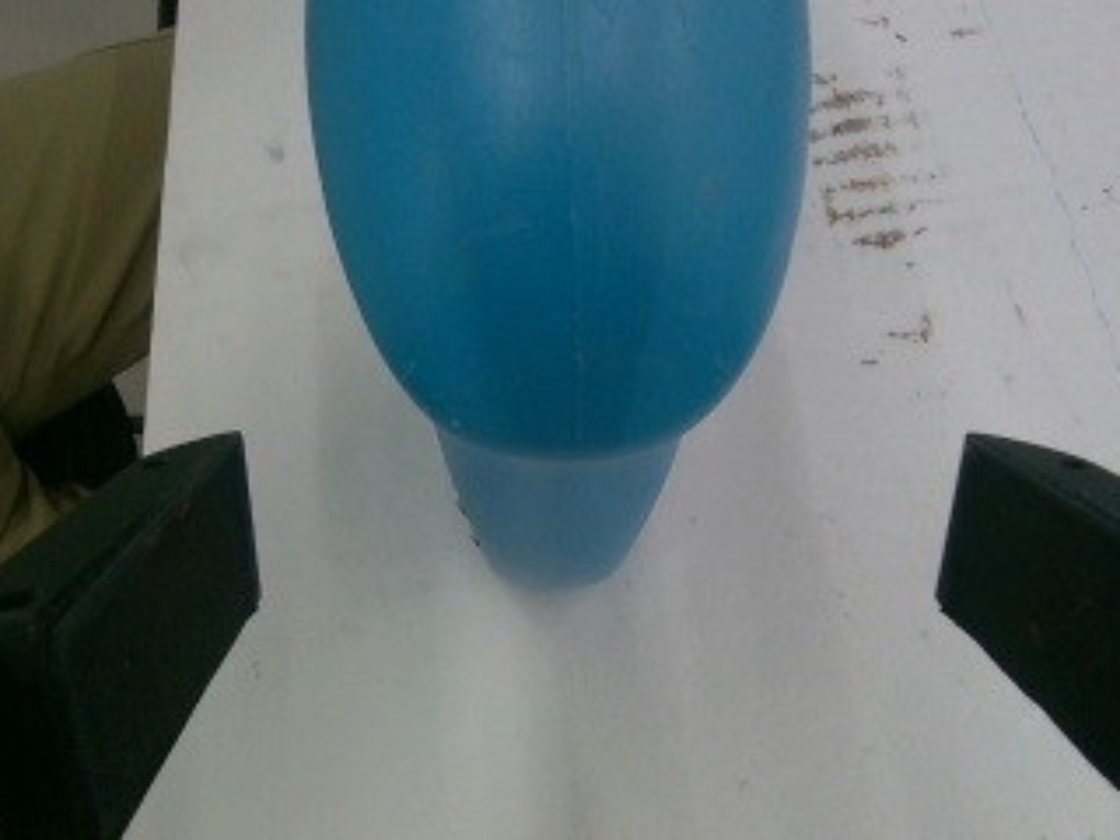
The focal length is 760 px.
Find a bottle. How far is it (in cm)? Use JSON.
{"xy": [565, 264], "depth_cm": 6.8}
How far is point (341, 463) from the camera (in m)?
0.229
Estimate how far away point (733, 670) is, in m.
0.206
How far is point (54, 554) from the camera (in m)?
0.066
